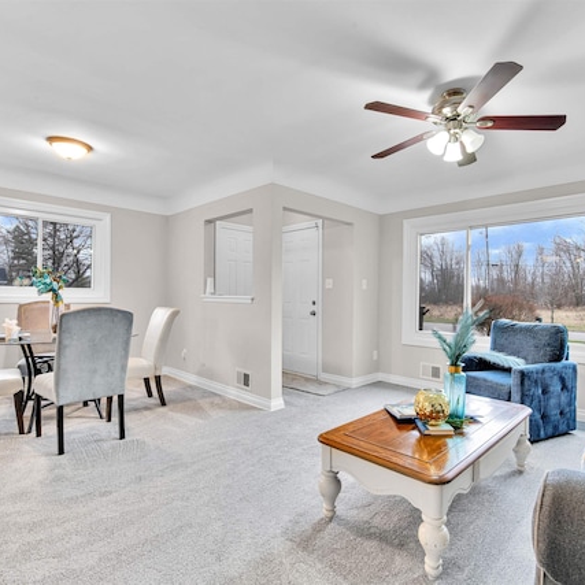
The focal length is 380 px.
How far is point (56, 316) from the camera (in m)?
3.281
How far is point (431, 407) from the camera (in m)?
1.854
